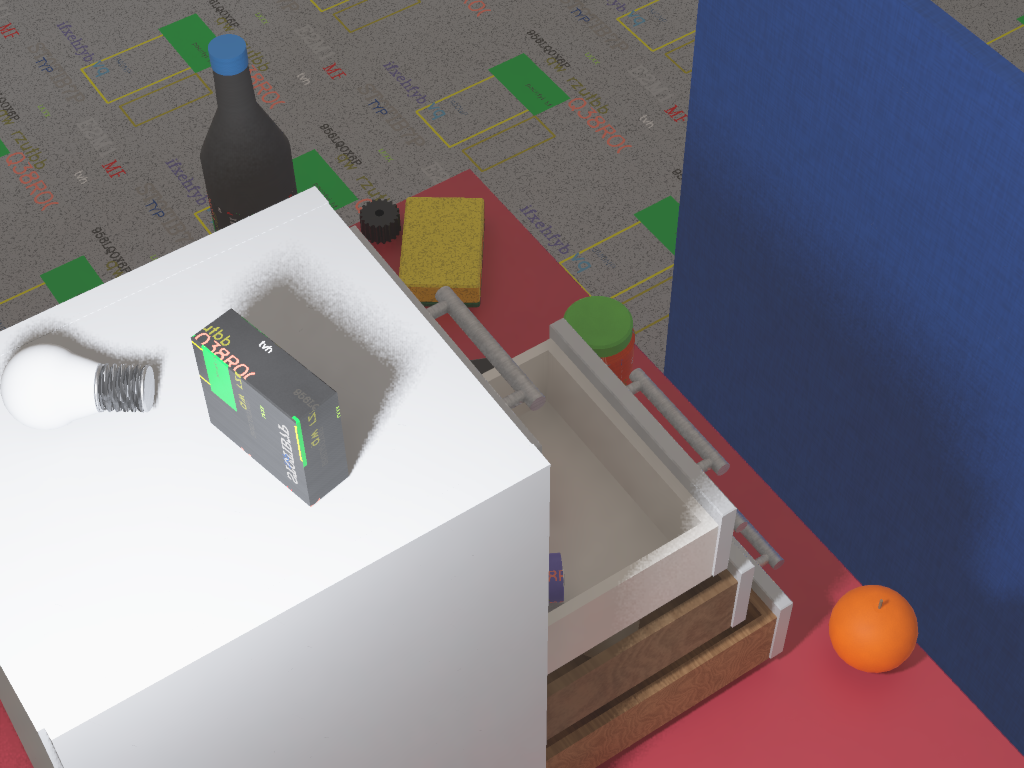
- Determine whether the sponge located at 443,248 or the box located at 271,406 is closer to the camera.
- the box
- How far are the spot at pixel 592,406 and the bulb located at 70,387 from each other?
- ~0.43 m
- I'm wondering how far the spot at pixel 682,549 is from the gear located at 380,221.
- ~0.62 m
